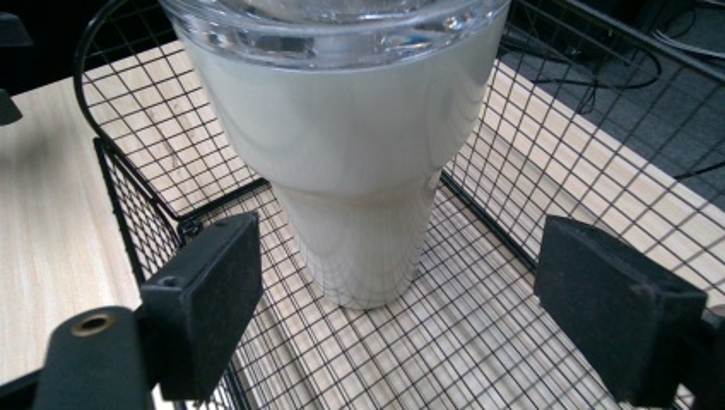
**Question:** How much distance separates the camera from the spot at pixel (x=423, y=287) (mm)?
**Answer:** The distance from the camera to the spot at pixel (x=423, y=287) is 258 mm.

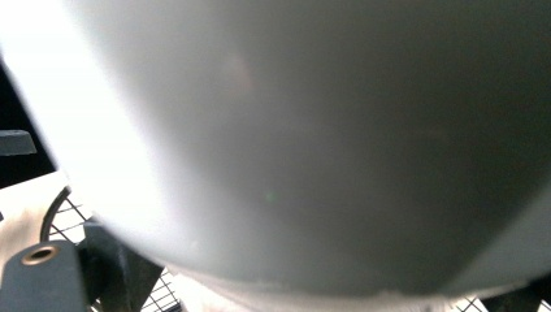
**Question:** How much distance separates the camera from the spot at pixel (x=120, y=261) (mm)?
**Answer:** The distance from the camera to the spot at pixel (x=120, y=261) is 66 mm.

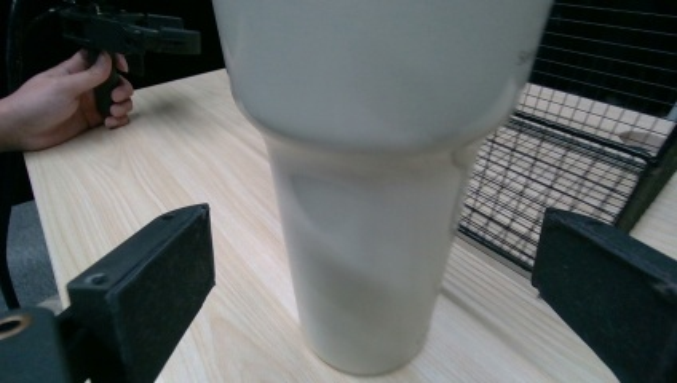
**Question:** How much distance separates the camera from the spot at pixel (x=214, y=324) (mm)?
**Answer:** The distance from the camera to the spot at pixel (x=214, y=324) is 206 mm.

